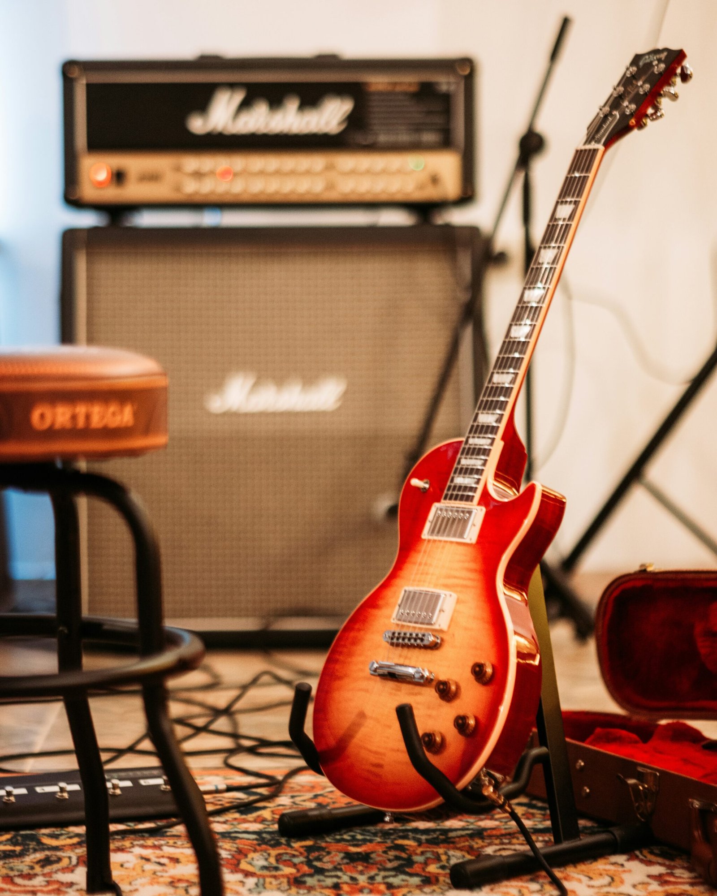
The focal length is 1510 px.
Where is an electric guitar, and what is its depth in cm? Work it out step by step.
Location: (469, 549)
Edge pixels: (383, 807), (641, 54)
Span in pixels = sqrt((641 - 383)^2 + (807 - 54)^2) = 796 px
Actual span ≈ 96.0 cm
Depth = focal length * actual span / span in pixels = 1510 * 96.0 / 796 = 182.1 cm
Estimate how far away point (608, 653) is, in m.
2.147
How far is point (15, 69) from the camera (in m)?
3.432
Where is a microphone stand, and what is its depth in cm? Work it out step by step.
Location: (487, 253)
Edge pixels: (563, 20), (577, 634)
Span in pixels = sqrt((577 - 563)^2 + (634 - 20)^2) = 614 px
Actual span ≈ 110.3 cm
Depth = focal length * actual span / span in pixels = 1510 * 110.3 / 614 = 271.3 cm
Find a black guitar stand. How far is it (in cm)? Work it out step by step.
Location: (472, 794)
Edge pixels: (305, 761), (647, 829)
Span in pixels = sqrt((647 - 305)^2 + (829 - 761)^2) = 349 px
Actual span ≈ 42.3 cm
Depth = focal length * actual span / span in pixels = 1510 * 42.3 / 349 = 183.0 cm
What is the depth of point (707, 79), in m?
3.495
